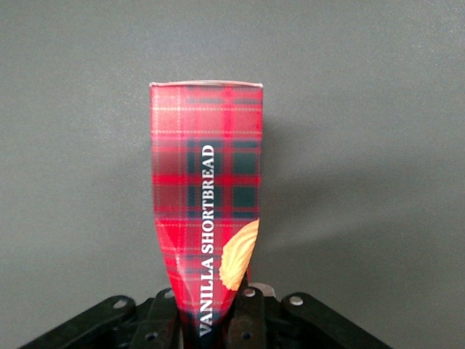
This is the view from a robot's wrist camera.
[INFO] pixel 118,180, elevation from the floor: 0.0 cm
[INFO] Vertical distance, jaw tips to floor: 4.5 cm
